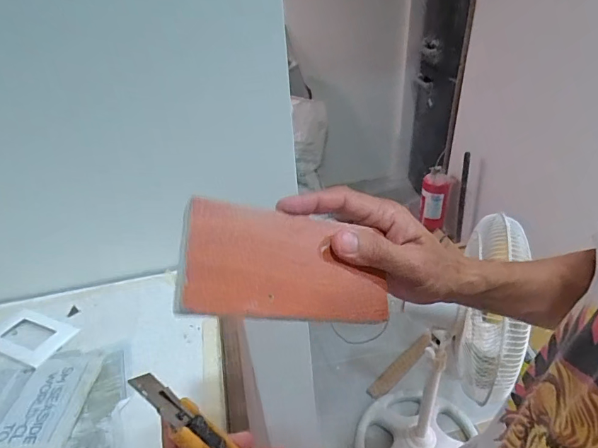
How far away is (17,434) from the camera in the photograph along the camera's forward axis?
0.48 metres

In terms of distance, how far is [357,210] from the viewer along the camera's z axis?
10.89 inches

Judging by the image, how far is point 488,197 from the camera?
222.2 cm

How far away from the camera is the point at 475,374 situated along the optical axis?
2.861 ft

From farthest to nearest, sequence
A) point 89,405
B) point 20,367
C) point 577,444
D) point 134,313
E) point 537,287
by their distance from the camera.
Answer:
point 134,313 > point 20,367 > point 89,405 > point 537,287 > point 577,444

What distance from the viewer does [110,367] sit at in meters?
0.55

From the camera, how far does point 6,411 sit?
0.51 metres

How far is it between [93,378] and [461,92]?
7.284ft

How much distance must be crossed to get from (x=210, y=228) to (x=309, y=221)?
64 mm

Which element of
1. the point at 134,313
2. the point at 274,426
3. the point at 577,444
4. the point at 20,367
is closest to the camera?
the point at 577,444

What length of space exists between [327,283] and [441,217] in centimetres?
212.5

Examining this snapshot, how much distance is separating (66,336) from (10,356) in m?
0.07

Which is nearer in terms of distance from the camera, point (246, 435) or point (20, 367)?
point (246, 435)

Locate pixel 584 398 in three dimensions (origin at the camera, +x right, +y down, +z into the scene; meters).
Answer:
(0.159, 0.097, 0.212)

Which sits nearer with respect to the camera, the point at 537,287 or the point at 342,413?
the point at 537,287

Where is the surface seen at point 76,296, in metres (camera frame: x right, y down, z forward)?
(-0.346, 0.115, 0.666)

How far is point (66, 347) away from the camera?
0.58 m

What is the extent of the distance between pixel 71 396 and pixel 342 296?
429 millimetres

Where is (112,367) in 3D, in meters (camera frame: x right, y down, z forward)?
(-0.241, 0.189, 0.549)

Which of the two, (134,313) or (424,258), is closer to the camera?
(424,258)

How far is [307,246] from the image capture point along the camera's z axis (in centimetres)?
25.8

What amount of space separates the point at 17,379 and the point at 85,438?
0.494ft

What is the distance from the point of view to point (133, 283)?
69.0 cm
